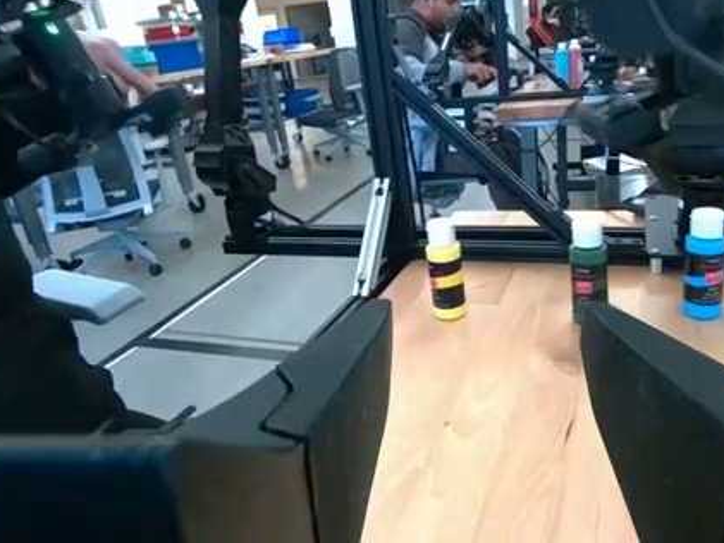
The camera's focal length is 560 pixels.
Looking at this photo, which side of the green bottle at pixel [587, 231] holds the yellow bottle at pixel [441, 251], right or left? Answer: left
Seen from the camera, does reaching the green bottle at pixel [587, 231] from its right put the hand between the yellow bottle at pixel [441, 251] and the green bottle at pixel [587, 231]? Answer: no
